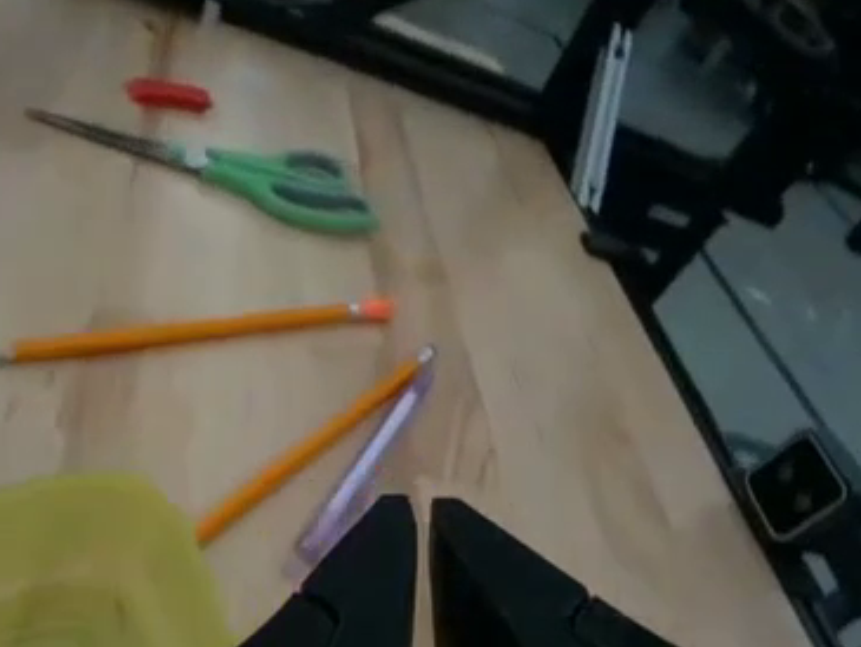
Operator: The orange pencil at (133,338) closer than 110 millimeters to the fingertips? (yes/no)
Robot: No
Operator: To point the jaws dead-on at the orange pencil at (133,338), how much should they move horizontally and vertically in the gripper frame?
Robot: Move the gripper 102 millimeters to the left and 24 millimeters down.
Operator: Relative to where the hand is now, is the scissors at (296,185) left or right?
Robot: It's left for the scissors at (296,185).
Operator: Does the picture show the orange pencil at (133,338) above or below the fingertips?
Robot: In the picture, the orange pencil at (133,338) is above the fingertips.
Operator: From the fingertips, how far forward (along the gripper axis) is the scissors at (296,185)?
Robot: Approximately 352 millimeters.
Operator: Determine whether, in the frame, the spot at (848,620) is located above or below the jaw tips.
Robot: In the frame, the spot at (848,620) is below the jaw tips.
